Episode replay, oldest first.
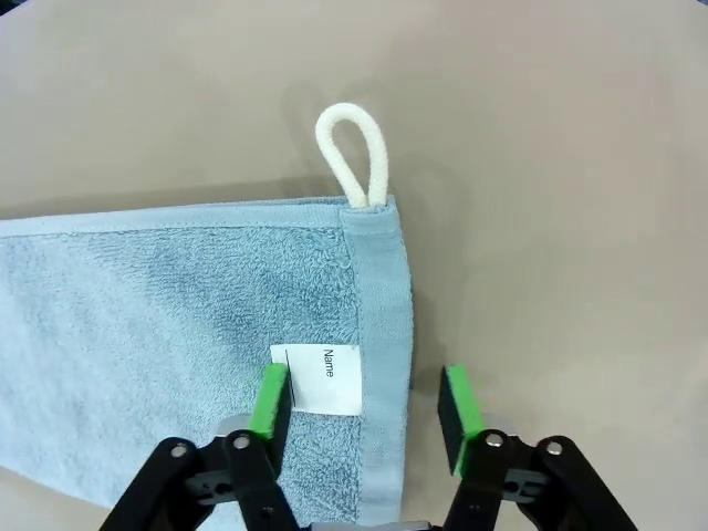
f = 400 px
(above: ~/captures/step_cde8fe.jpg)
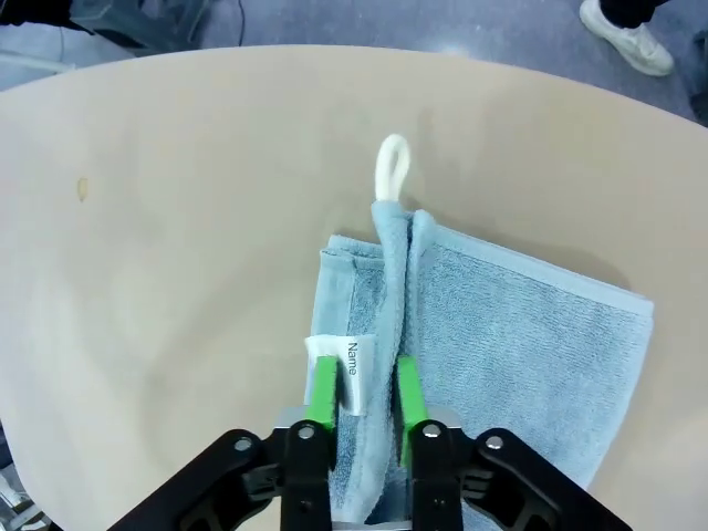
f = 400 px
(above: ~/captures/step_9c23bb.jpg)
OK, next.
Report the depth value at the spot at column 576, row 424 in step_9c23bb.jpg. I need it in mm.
175 mm, roughly.
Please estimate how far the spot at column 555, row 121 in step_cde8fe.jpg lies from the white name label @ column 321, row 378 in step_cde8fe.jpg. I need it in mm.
Roughly 132 mm in a straight line.
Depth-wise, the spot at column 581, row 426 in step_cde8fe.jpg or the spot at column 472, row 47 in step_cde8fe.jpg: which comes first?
That's the spot at column 472, row 47 in step_cde8fe.jpg.
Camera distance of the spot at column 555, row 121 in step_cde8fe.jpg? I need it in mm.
Maybe 129 mm.
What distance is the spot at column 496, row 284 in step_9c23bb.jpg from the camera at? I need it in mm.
About 187 mm from the camera.
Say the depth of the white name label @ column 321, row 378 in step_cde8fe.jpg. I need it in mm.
Close to 151 mm.
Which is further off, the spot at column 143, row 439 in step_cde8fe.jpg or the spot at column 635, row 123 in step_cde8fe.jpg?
I'd go with the spot at column 143, row 439 in step_cde8fe.jpg.
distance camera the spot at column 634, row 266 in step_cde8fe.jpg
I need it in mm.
Depth: 141 mm.
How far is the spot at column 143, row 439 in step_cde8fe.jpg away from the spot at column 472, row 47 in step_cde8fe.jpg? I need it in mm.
I get 230 mm.
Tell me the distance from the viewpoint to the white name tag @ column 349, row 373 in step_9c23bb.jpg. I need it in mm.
Depth: 137 mm.
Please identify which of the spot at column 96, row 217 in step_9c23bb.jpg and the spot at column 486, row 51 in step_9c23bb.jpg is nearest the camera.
The spot at column 96, row 217 in step_9c23bb.jpg sits closer.
